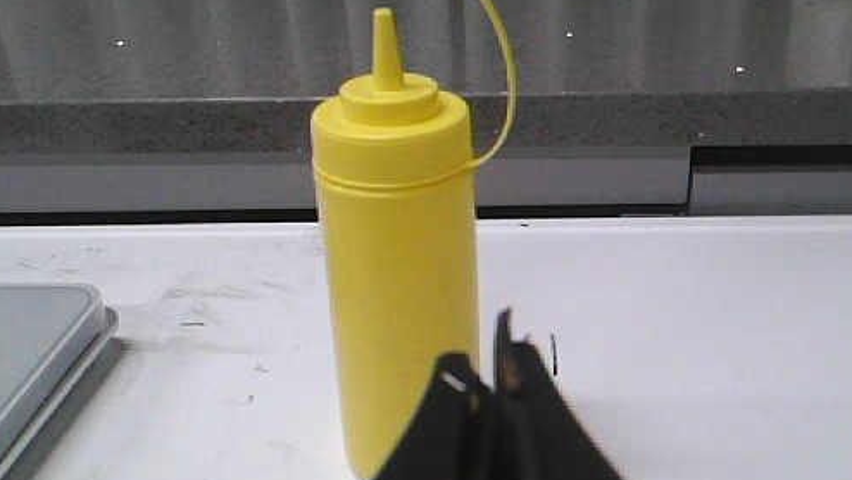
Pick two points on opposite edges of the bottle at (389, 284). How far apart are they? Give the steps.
True size ≈ 17.5 cm
Edges: (363, 479), (417, 75)
Size in pixels = √((417 - 363)² + (479 - 75)²) = 408 px
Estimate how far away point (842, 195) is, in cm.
59.4
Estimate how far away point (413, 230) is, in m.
0.311
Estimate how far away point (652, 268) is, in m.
0.535
